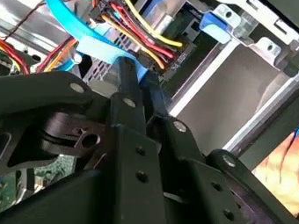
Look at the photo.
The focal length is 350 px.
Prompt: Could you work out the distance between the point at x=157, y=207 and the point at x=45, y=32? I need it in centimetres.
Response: The direct distance between the point at x=157, y=207 and the point at x=45, y=32 works out to 28.1 cm.

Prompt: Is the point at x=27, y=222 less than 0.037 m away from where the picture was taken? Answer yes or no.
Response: No

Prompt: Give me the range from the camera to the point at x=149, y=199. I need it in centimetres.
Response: The distance between the lens and the point at x=149, y=199 is 7.8 cm.

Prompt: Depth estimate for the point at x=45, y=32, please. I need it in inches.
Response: From the lens, the point at x=45, y=32 is about 12.6 in away.

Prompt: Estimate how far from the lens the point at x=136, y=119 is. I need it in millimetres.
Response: The z-distance from the camera to the point at x=136, y=119 is 117 mm.

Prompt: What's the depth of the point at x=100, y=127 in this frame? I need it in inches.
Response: Looking through the camera, the point at x=100, y=127 is about 4.6 in away.

